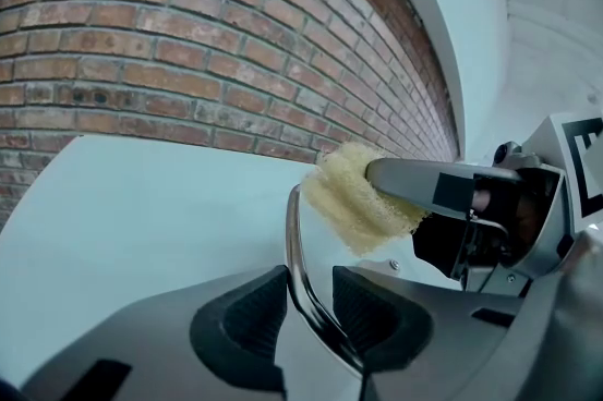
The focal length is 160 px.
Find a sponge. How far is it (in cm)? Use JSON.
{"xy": [365, 218], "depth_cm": 12.9}
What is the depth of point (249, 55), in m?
0.308
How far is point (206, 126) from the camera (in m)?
0.358
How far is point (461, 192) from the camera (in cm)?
7.0
